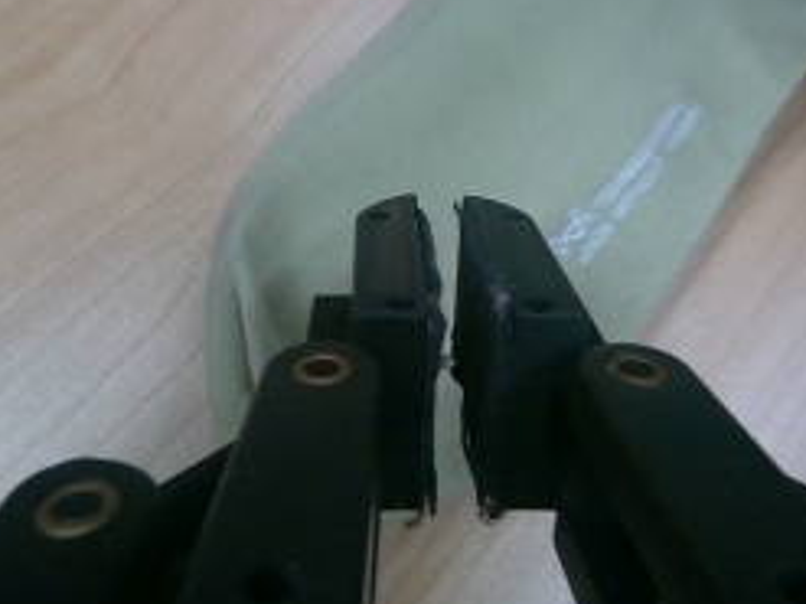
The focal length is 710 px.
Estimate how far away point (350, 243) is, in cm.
14.4
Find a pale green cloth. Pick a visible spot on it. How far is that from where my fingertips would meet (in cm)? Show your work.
Where the fingertips would meet: pixel (432, 282), depth ≈ 11.4 cm
Pale green cloth: pixel (572, 89), depth ≈ 16.3 cm
Ahead = object depth - fingertip depth = 16.3 - 11.4 = 4.9 cm
Right of the fingertips ≈ 3.7 cm
Down from the fingertips ≈ -4.1 cm
Straight-line distance = √(ahead² + right² + down²) = √(4.9² + 3.7² + (-4.1)²) = 7.4 cm
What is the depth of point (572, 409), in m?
0.073
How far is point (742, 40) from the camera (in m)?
0.168
